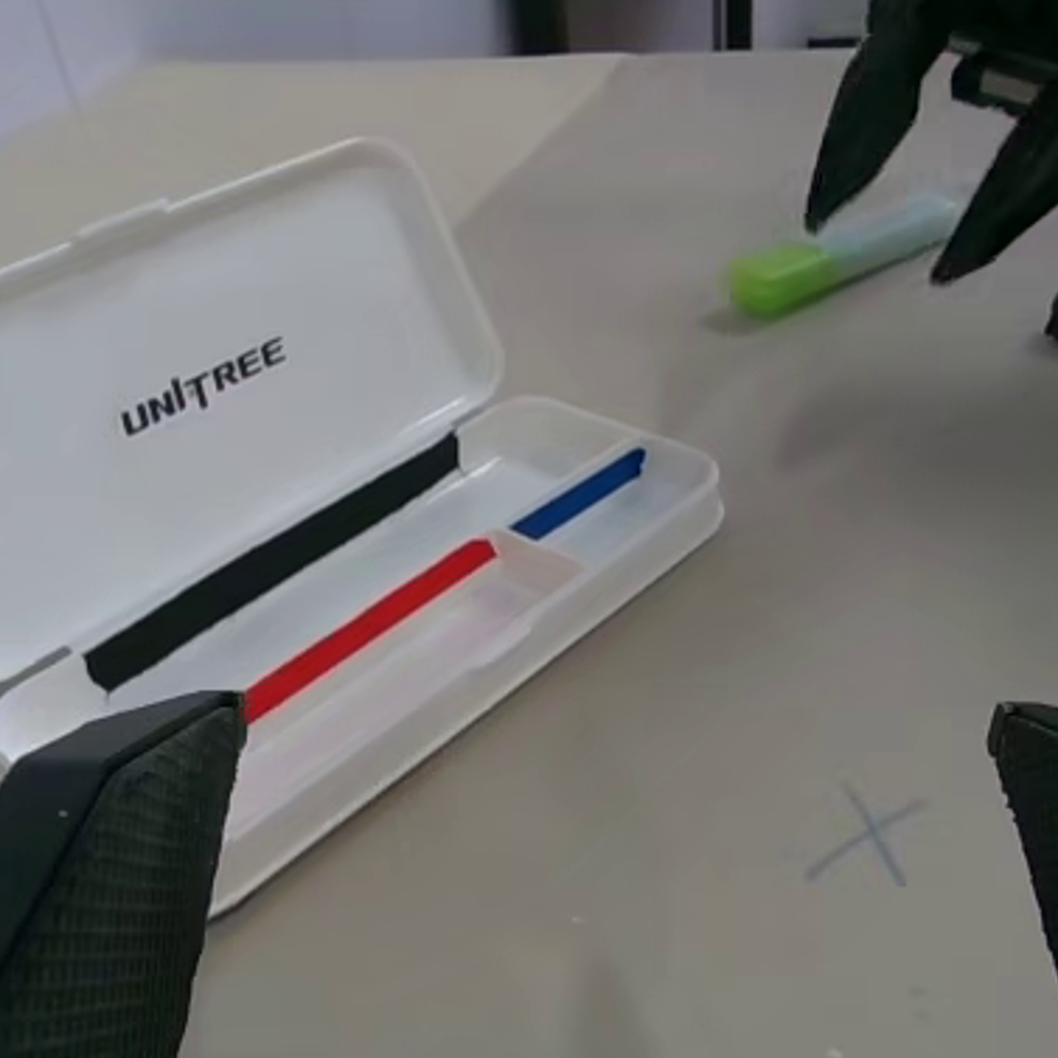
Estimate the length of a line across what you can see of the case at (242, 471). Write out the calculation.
Actual size ~ 14.0 cm
Edges: (65, 243), (448, 738)
Size in the image = sqrt((448 - 65)**2 + (738 - 243)**2) = 626 px
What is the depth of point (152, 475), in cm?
27.7
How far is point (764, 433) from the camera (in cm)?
35.7
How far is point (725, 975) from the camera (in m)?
0.21
